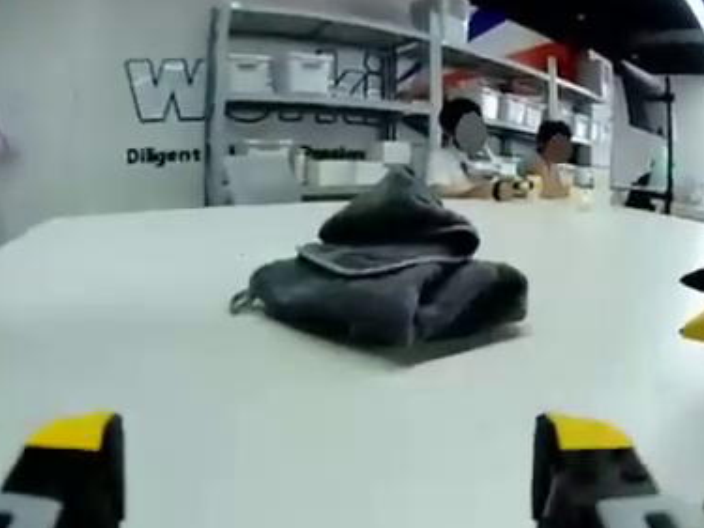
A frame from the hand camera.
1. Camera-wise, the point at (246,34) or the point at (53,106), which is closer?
the point at (53,106)
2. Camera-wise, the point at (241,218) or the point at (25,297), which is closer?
the point at (25,297)
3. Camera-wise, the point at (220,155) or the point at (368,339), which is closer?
the point at (368,339)
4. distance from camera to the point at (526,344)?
roughly 32.0 centimeters
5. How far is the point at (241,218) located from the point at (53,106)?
roughly 216.2 centimeters
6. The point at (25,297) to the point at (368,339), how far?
roughly 41.7 centimeters
